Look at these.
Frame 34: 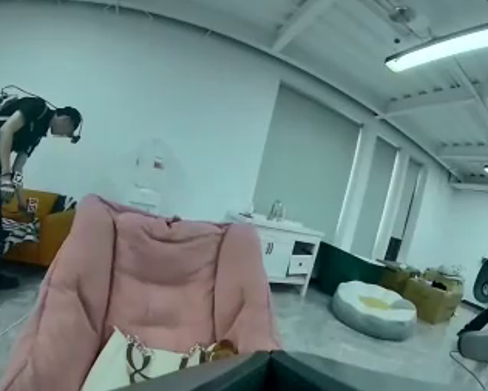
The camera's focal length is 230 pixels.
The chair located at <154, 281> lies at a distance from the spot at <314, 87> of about three hundred centimetres.
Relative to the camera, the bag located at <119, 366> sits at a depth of forty-two centimetres.
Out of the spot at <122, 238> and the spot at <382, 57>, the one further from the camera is the spot at <382, 57>.
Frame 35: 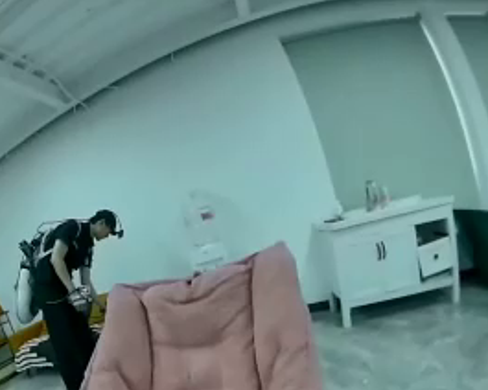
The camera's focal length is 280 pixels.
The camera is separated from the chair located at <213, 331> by seventy-three centimetres.
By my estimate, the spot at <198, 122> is two hundred fifty-nine centimetres from the camera.
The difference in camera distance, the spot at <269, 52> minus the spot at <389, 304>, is forty-five centimetres.
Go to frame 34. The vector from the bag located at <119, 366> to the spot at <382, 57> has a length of three hundred twenty centimetres.
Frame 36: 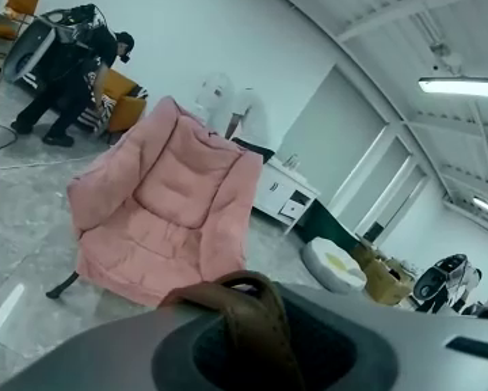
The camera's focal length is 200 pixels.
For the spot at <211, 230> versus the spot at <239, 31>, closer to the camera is the spot at <211, 230>.
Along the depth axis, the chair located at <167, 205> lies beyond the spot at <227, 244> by twenty-two centimetres.
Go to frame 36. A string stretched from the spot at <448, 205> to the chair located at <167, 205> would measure five hundred seventy-three centimetres.
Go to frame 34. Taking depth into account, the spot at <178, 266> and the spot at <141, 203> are one hundred forty-five centimetres apart.
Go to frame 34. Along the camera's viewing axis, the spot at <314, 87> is two hundred eighty-eight centimetres out.
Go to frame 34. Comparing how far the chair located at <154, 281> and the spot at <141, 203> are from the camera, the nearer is the chair located at <154, 281>.
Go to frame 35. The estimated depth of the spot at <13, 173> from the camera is two hundred seventy centimetres.
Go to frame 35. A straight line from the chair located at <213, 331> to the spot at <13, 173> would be three hundred thirty-three centimetres long.
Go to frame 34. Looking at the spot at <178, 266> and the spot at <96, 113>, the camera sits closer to the spot at <178, 266>.
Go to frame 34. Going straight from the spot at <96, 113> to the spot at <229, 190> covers one hundred fifty-two centimetres.
